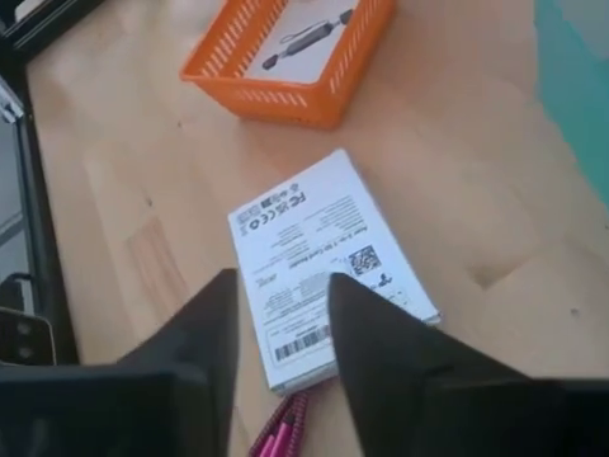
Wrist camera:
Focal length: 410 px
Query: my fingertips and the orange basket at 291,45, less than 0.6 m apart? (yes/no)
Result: Yes.
